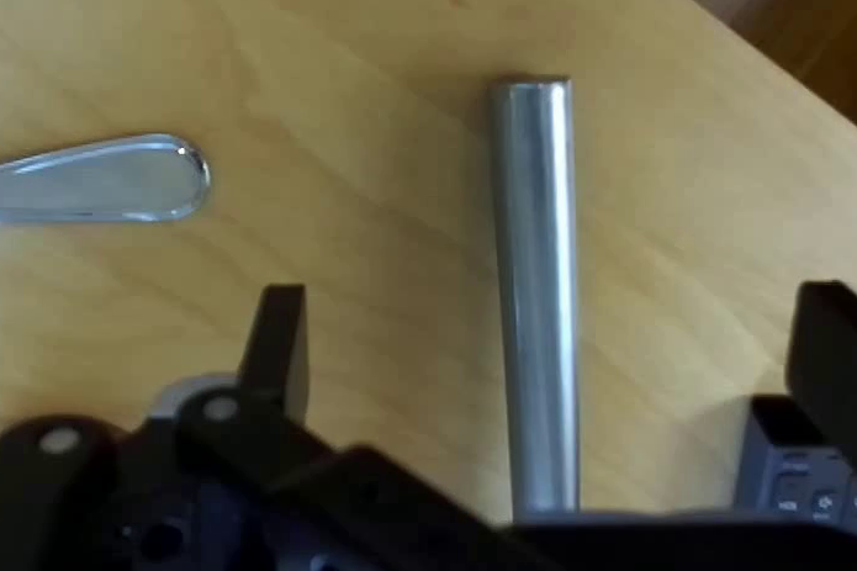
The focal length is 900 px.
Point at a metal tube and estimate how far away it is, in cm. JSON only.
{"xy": [534, 176], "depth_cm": 24.1}
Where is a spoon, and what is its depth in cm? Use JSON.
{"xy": [123, 180], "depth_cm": 24.3}
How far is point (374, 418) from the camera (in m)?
0.28
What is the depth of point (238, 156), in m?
0.25
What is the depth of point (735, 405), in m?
0.30
